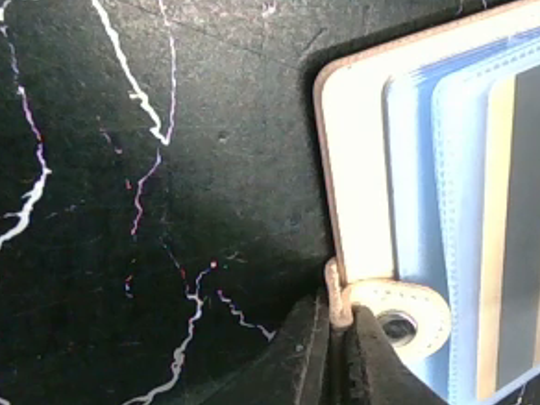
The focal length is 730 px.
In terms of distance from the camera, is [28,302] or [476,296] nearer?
[28,302]

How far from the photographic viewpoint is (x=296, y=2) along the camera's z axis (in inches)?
4.54

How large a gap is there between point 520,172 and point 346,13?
0.168ft

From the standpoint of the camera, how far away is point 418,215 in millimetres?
139

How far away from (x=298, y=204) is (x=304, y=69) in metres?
0.03

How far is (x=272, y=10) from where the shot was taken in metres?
0.11

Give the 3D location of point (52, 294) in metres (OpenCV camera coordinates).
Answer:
(-0.035, 0.015, 0.121)

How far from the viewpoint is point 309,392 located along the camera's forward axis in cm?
9.7

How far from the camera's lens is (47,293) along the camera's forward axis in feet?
0.40

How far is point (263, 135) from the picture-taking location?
12.4cm

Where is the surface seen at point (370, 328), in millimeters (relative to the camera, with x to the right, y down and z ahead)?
(17, 22, 123)

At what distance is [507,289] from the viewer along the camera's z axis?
0.522 ft

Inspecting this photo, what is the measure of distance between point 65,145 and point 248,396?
0.152 feet

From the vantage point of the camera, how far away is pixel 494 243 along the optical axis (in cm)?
15.0

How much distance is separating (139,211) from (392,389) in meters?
0.05

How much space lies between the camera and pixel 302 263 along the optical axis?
0.465 ft

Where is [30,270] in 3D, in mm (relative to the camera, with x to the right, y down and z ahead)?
(-37, 11, 117)

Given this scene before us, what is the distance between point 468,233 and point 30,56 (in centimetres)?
8.9

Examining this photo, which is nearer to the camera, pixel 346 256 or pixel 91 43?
pixel 91 43

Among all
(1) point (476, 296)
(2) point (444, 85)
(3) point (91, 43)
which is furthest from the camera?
(1) point (476, 296)

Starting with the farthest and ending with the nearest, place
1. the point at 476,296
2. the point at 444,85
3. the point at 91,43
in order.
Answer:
1. the point at 476,296
2. the point at 444,85
3. the point at 91,43

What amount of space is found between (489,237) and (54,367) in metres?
0.09
